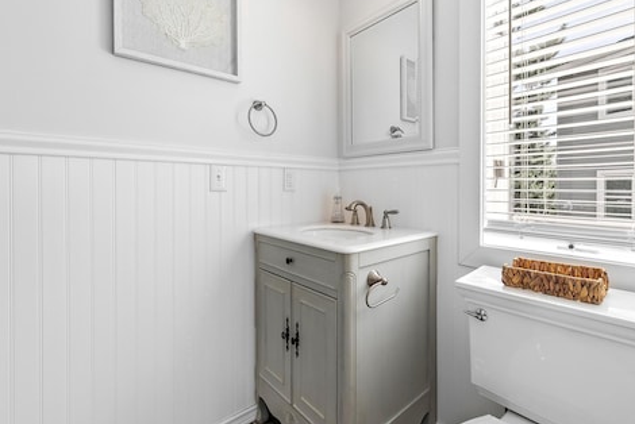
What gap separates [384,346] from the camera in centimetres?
130

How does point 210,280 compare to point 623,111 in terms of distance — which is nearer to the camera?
point 623,111

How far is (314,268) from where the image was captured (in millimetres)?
1292

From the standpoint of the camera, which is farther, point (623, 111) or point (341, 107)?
point (341, 107)

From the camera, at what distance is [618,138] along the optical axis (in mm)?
968

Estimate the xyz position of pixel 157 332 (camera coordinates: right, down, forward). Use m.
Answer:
(-0.63, 0.48, 1.49)

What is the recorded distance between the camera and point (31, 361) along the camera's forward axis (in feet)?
4.15

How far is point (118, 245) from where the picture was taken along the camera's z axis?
139 centimetres

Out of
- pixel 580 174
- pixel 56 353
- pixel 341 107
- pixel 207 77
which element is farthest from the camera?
pixel 341 107

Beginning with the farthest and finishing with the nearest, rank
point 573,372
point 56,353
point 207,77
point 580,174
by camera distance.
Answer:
point 207,77 > point 56,353 > point 580,174 > point 573,372

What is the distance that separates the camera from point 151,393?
1.49m

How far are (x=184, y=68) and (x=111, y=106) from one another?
32 cm

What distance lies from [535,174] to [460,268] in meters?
0.48

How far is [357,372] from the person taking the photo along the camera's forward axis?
3.98 feet

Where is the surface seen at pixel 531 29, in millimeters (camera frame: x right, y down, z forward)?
(794, -678, 1131)

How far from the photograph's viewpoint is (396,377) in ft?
4.43

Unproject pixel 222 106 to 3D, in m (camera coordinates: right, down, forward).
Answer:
(-0.42, -0.49, 1.59)

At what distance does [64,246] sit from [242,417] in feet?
3.57

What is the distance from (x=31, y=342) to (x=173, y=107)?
955 millimetres

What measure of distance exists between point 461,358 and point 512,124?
98 cm

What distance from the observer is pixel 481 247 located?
1.29 meters

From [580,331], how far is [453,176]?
736mm

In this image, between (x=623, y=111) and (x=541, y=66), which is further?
(x=541, y=66)
